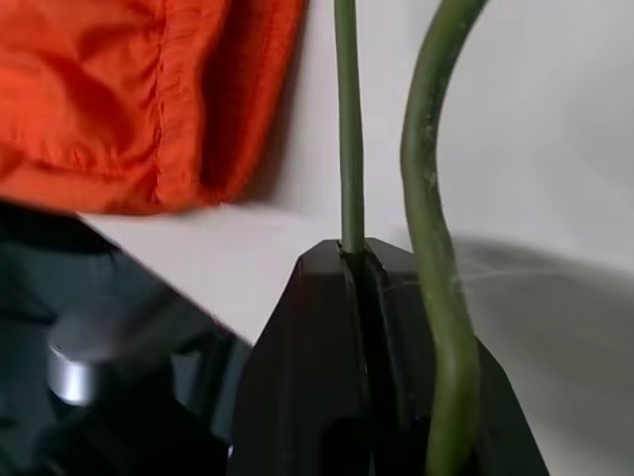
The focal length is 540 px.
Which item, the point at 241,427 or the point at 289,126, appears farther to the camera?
the point at 289,126

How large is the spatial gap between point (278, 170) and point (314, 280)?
2.90 inches

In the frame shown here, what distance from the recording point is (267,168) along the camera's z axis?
0.148 m

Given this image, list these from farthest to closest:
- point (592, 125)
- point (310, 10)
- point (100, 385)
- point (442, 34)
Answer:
point (100, 385) → point (310, 10) → point (592, 125) → point (442, 34)

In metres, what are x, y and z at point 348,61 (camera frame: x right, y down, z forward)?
(0.006, -0.031, 0.094)

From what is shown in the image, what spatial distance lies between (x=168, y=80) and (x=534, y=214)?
103mm

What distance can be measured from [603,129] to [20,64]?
0.182 m

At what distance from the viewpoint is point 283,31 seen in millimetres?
141

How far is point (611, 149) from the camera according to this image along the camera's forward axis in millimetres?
99

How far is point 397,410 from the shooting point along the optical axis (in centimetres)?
6.3

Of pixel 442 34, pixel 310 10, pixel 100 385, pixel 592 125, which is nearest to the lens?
pixel 442 34

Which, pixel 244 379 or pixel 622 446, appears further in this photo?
pixel 622 446

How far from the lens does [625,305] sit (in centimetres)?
10.0

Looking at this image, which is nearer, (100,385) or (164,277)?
(164,277)

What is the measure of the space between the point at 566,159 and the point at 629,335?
34 millimetres

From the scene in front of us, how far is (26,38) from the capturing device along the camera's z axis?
178mm

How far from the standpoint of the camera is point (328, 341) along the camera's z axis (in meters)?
0.066

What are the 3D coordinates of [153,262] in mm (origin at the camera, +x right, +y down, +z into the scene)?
(-53, 8, 173)

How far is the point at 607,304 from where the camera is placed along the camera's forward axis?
4.00 inches

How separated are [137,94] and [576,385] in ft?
0.458

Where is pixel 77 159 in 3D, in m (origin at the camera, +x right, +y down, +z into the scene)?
(-0.077, -0.025, 0.168)

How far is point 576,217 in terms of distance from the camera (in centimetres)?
10.3
